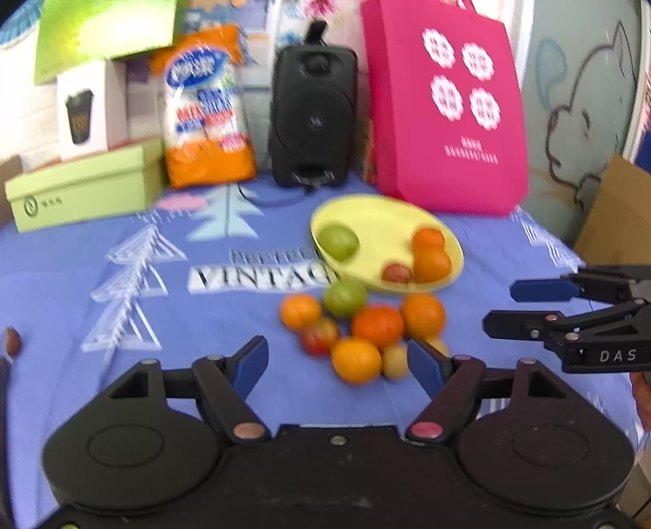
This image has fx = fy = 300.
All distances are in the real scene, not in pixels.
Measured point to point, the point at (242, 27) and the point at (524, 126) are 54.5 centimeters apart.
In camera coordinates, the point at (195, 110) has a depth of 38.3 centimeters.
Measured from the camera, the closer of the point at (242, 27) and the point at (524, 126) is the point at (242, 27).
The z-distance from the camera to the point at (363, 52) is 46.2 centimeters.
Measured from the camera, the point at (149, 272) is 27.4 centimeters away.
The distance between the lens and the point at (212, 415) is 6.7 centimeters.
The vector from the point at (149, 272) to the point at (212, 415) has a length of 26.6 centimeters.
